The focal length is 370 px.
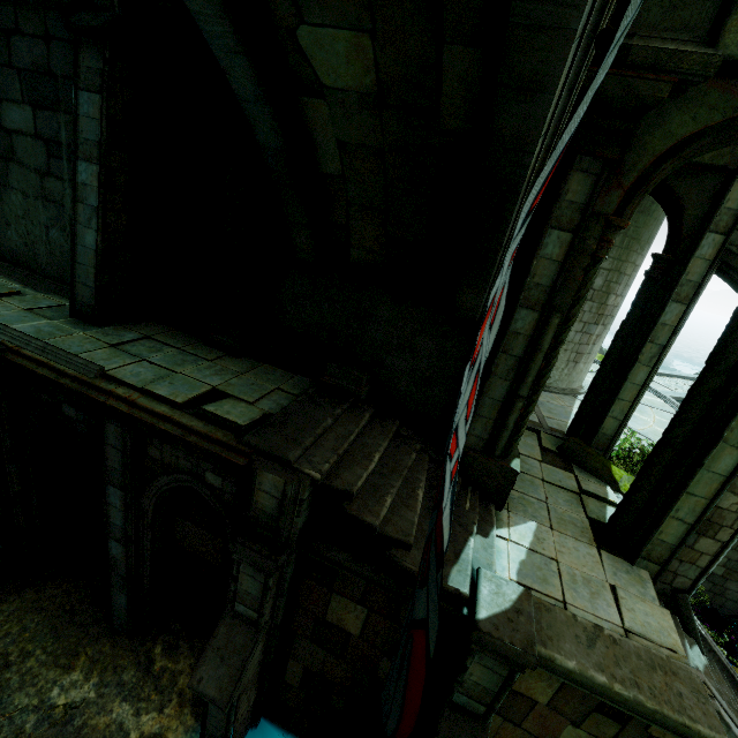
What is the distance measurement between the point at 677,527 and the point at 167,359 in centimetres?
945

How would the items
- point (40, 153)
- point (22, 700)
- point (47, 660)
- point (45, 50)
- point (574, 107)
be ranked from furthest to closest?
point (40, 153) > point (45, 50) > point (47, 660) > point (22, 700) > point (574, 107)

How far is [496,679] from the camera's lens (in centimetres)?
466

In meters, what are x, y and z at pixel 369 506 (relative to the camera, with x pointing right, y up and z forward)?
(0.01, -1.94, 5.20)

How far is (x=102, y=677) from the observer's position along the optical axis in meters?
6.93

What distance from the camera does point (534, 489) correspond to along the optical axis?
7871 millimetres

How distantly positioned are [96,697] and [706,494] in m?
11.0

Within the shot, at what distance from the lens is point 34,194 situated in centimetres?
852

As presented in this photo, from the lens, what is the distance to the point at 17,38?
745 centimetres

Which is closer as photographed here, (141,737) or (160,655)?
(141,737)

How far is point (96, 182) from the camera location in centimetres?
693

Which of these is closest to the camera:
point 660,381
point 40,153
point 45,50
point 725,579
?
point 45,50

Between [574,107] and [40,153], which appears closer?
[574,107]

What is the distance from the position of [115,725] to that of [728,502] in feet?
36.1

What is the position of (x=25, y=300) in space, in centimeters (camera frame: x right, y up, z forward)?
(-747, 149, 804)

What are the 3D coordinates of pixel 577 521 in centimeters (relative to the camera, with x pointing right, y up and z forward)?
(406, -298, 720)

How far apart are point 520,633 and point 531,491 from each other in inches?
143

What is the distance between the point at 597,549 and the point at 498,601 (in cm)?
300

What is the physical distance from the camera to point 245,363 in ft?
25.4

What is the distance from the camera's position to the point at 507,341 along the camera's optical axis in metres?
6.09

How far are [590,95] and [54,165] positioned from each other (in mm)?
10844

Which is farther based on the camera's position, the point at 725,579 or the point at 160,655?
the point at 725,579

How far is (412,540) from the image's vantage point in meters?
5.02
